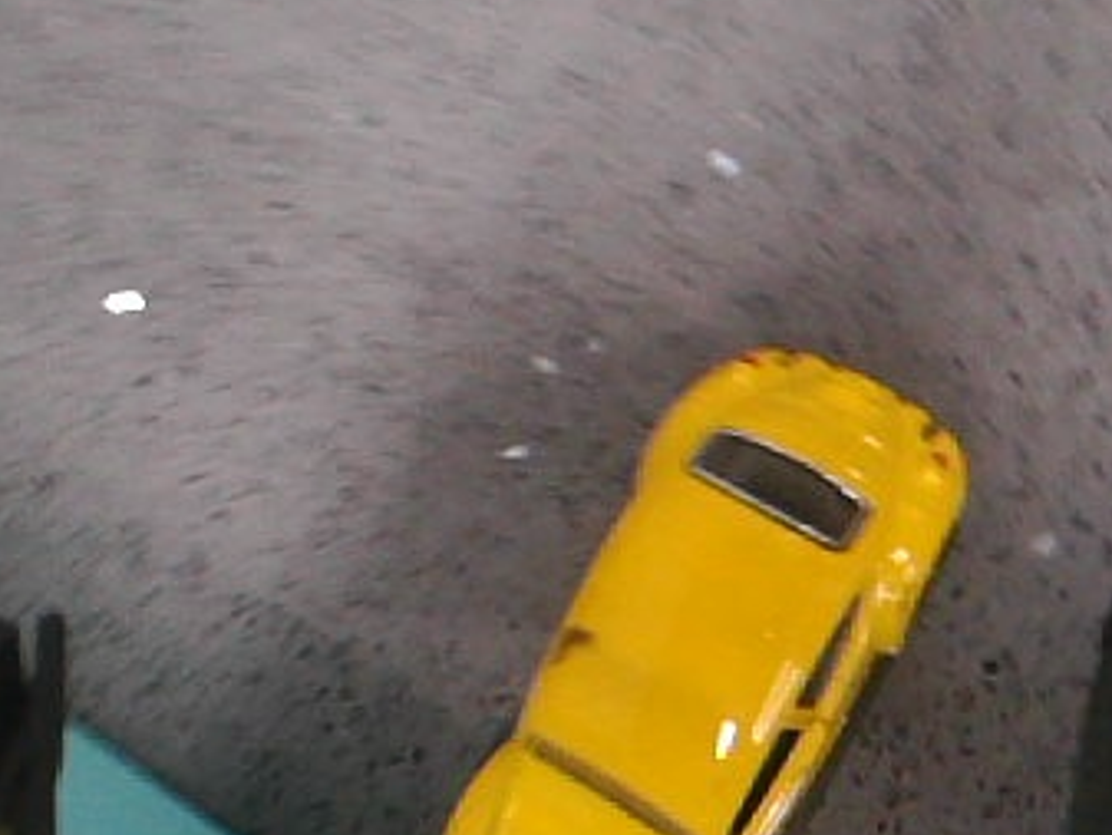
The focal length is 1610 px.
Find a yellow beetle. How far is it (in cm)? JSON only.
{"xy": [770, 552], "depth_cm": 22.4}
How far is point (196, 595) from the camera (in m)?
0.29
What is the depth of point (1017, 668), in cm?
24.6
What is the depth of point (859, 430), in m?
0.24
